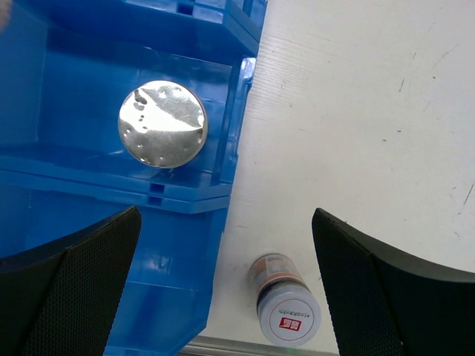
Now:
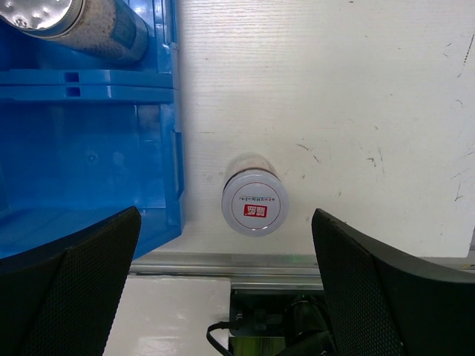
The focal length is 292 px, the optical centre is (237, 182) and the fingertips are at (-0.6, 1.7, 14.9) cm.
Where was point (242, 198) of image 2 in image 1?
[281, 311]
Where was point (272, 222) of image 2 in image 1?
[302, 336]
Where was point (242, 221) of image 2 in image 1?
[276, 332]
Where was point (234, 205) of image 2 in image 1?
[272, 316]
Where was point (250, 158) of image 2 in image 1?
[279, 260]
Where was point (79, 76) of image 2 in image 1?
[164, 188]
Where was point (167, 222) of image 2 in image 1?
[196, 314]
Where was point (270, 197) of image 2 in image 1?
[306, 314]
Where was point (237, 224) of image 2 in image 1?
[272, 334]
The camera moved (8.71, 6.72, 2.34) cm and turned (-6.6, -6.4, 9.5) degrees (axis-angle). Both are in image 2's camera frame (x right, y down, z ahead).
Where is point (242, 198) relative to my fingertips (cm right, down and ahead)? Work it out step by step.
In image 1: (281, 311)
Lens distortion: small
Without the rotation = (281, 311) rotated by (6.6, 6.4, -9.5) degrees = (330, 264)
Disparity in x = 330 - 242 = 88 px
Pixels from centre = 330 - 237 = 93 px
Depth = (focal length * move right - pixels from centre * move ahead) / disparity = (292 * 8.71 - 93 * 2.34) / 88 = (2543.32 - 217.62) / 88 = 2325.7 / 88 = 26.4 cm
Right of the camera = (x - centre x) * depth / focal length = (242 - 237) * 26.4 / 292 = 0.5 cm
Down from the camera = (y - centre y) * depth / focal length = (198 - 182) * 26.4 / 292 = 1.4 cm
Offset = (right, down, depth) - fingertips = (0.5, 1.4, 26.4) - (-0.6, 1.7, 14.9) = (1.1, -0.3, 11.5) cm
Between the fingers? no
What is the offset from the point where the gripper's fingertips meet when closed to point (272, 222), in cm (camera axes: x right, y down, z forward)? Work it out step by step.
In image 1: (302, 336)
Lens distortion: small
Without the rotation = (302, 336) rotated by (6.6, 6.4, -9.5) degrees = (355, 285)
Disparity in x = 355 - 272 = 83 px
Pixels from centre = 355 - 237 = 118 px
Depth = (focal length * move right - pixels from centre * move ahead) / disparity = (292 * 8.71 - 118 * 2.34) / 83 = (2543.32 - 276.12) / 83 = 2267.2 / 83 = 27.3 cm
Right of the camera = (x - centre x) * depth / focal length = (272 - 237) * 27.3 / 292 = 3.3 cm
Down from the camera = (y - centre y) * depth / focal length = (222 - 182) * 27.3 / 292 = 3.7 cm
Offset = (right, down, depth) - fingertips = (3.3, 3.7, 27.3) - (-0.6, 1.7, 14.9) = (3.9, 2.0, 12.4) cm
Between the fingers? no
